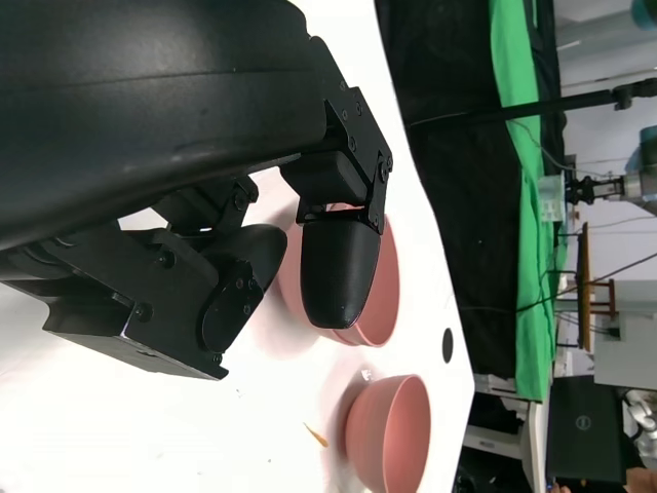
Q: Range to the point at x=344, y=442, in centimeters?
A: roughly 39.4 cm
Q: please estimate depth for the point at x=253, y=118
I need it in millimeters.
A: roughly 75 mm
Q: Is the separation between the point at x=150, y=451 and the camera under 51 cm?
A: yes
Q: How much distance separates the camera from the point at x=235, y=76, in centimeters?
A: roughly 7.1 cm
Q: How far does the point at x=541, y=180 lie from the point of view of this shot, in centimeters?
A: roughly 99.3 cm
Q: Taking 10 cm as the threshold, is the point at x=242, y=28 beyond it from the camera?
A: no
